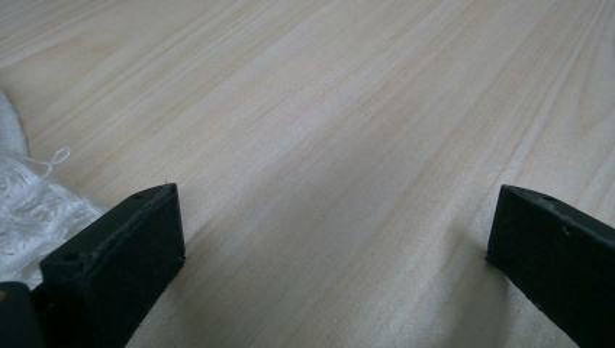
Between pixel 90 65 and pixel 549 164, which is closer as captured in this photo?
pixel 549 164

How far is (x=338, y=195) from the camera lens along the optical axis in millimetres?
107

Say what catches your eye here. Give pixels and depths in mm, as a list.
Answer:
- cloth [29,203]: 71 mm

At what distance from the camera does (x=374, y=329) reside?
88 mm

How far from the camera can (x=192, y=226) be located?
10.2cm

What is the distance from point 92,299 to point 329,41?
0.415 feet

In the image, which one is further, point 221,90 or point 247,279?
point 221,90

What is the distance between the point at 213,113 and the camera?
12.2cm

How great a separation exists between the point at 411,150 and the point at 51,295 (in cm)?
10.5

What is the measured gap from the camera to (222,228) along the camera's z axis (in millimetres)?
101

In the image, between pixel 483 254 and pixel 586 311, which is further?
pixel 483 254

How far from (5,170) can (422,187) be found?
114mm

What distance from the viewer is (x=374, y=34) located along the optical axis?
14.1 centimetres

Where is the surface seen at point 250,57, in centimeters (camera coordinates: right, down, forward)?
(-2.5, -5.0, 13.5)

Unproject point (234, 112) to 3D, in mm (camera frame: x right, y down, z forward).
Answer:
(-28, -24, 122)

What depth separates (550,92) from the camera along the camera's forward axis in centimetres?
12.6

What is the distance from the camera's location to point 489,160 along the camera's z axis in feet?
0.368

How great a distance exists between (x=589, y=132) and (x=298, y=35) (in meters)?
0.122
